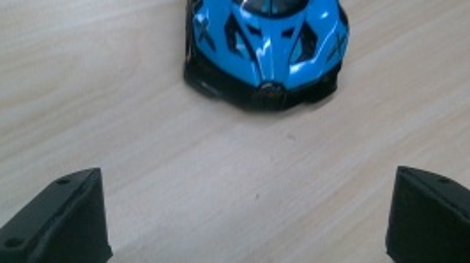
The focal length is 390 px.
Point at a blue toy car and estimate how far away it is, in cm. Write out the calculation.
Position in the image: (265, 25)
Edge pixels: (186, 32), (347, 32)
Apparent size = 347 - 186 = 161 px
Physical size ≈ 6.7 cm
Depth = focal length * physical size / apparent size = 390 * 6.7 / 161 = 16.2 cm
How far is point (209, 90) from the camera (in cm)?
15.8
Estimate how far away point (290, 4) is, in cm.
16.1
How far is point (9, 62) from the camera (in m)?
0.155
